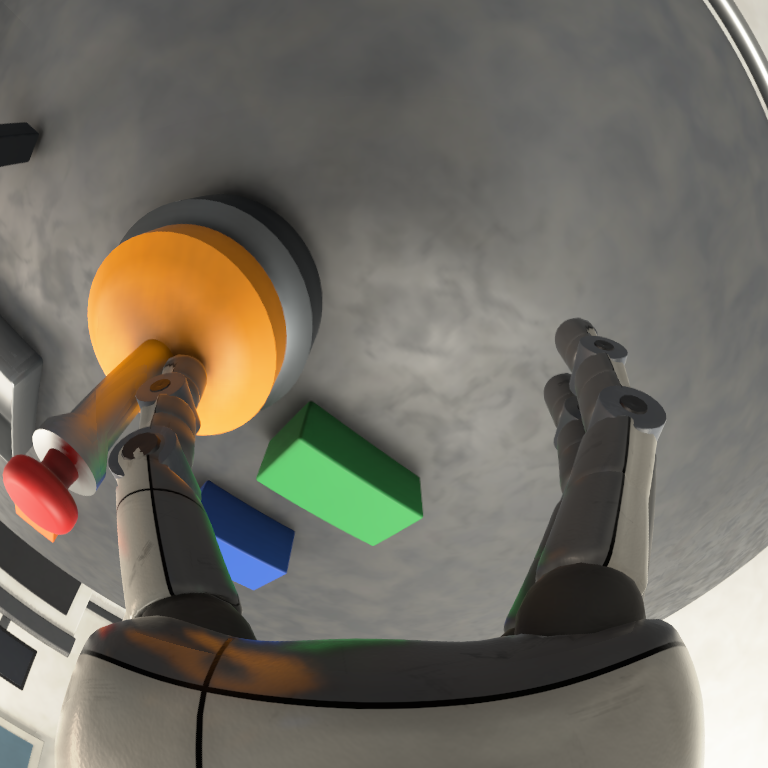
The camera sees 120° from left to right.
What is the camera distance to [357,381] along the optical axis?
21.8cm

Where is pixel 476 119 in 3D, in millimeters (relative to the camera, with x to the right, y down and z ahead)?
(44, -126, 140)

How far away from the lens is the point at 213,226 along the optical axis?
0.134m

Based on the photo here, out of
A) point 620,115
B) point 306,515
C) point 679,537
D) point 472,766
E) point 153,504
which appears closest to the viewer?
point 472,766

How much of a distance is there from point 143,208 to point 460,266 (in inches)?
7.08

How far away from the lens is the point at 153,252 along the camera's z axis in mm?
114

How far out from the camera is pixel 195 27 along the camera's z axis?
106 mm

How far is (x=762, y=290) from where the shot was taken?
0.561 feet

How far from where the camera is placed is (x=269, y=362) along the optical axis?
14.3 centimetres

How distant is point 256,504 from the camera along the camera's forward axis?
0.926 feet

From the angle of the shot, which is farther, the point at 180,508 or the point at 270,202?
the point at 270,202

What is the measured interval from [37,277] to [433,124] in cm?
27.9

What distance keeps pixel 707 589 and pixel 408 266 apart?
3.084ft

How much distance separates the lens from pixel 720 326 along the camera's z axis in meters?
0.190

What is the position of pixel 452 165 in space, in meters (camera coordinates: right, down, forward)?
(0.033, -0.105, 0.153)

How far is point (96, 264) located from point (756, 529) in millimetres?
941

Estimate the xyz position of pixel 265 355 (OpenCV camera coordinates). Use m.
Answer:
(-0.047, -0.011, 0.141)

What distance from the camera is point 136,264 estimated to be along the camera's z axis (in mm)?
113

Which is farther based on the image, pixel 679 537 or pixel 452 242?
pixel 679 537

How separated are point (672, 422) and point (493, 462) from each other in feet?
0.531

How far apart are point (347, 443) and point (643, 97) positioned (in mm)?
273

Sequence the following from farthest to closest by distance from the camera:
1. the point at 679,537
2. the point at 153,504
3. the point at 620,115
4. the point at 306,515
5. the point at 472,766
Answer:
1. the point at 679,537
2. the point at 306,515
3. the point at 620,115
4. the point at 153,504
5. the point at 472,766
